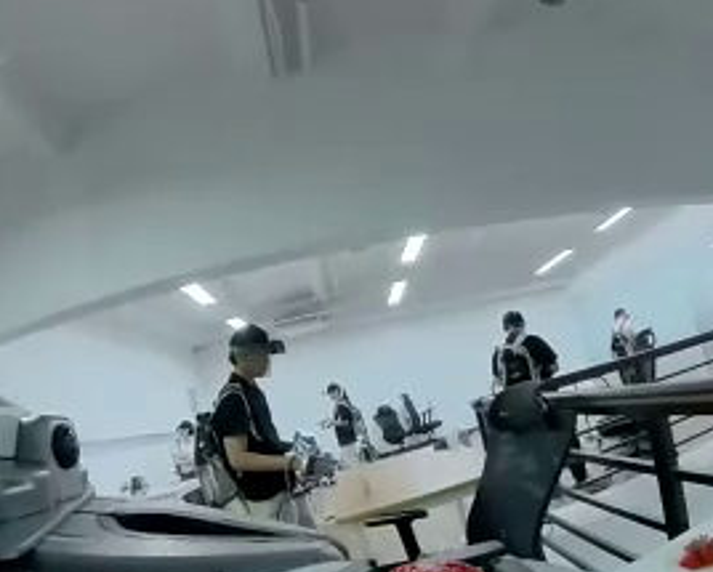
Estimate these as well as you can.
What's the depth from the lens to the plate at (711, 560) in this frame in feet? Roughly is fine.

Around 1 foot.

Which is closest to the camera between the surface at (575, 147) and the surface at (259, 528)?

That's the surface at (259, 528).

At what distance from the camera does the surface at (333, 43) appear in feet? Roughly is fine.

Approximately 9 feet.

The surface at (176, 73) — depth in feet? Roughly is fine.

Around 9 feet.

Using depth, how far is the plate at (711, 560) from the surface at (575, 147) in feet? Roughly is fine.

Looks like 10 feet.

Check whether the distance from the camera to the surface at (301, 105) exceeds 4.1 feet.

yep

